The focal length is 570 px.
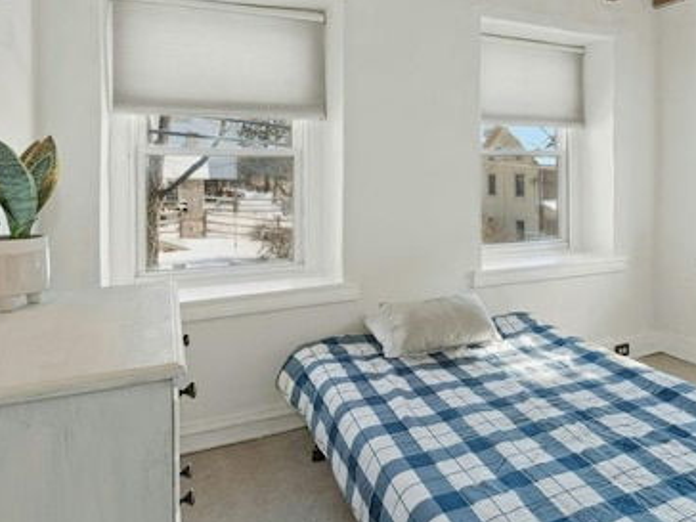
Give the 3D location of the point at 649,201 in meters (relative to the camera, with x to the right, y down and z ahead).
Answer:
(1.98, -0.38, 3.46)

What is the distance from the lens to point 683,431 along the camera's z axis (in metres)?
1.75

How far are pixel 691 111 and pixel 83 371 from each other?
11.5 ft

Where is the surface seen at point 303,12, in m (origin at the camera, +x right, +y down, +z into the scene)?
(-0.21, -1.22, 2.75)

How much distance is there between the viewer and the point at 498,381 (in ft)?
7.43

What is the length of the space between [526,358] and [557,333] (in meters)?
0.36

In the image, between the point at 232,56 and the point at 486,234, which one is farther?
the point at 486,234

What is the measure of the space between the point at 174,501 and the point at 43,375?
299 millimetres

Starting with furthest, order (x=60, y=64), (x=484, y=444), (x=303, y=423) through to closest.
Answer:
(x=303, y=423) → (x=60, y=64) → (x=484, y=444)

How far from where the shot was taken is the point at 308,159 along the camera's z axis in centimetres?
298

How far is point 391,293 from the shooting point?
297 centimetres

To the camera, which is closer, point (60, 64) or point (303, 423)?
point (60, 64)

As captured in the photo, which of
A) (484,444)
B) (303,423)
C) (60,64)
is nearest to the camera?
(484,444)

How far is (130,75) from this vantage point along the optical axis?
8.60 feet

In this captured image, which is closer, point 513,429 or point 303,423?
point 513,429

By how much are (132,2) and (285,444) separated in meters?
2.08

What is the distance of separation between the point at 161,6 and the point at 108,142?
2.13 ft

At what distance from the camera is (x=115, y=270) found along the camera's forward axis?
280cm

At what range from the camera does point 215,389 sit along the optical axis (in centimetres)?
275

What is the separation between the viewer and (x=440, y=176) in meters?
2.97

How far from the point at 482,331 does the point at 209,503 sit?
1291 mm

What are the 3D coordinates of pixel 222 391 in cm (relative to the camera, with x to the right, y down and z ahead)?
(-54, 57, 276)

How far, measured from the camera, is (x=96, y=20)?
243 cm
